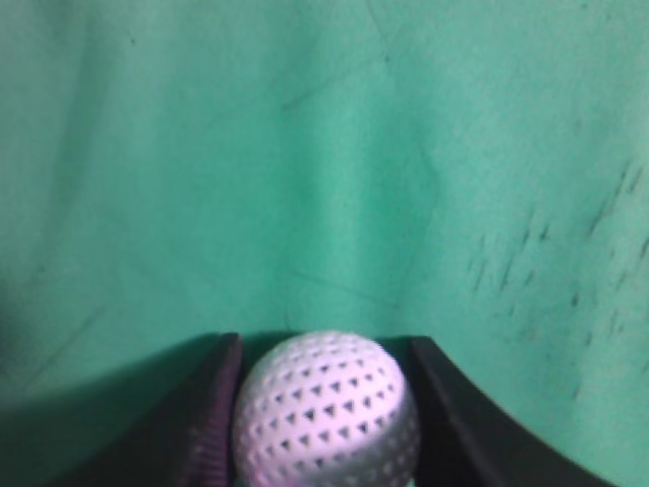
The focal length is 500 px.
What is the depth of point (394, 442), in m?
0.094
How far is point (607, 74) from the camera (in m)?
0.126
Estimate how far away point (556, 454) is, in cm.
7.3
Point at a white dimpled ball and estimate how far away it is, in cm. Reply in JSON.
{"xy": [326, 413], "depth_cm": 9.3}
